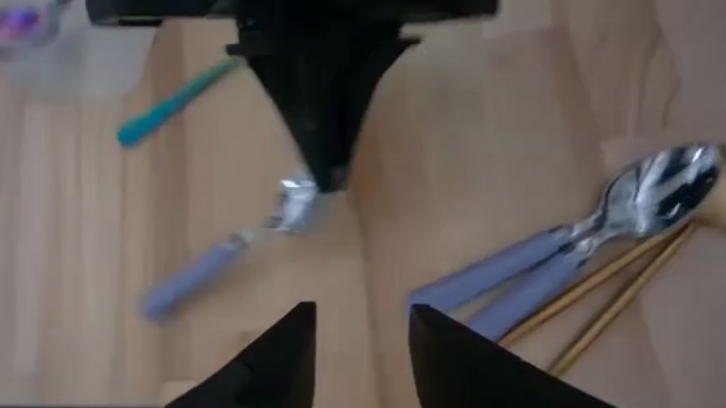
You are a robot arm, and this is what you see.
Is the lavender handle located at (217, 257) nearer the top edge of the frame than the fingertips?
yes
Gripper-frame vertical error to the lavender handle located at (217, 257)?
down by 46 millimetres
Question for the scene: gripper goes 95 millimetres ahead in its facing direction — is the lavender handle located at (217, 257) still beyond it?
yes
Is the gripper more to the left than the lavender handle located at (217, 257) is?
no
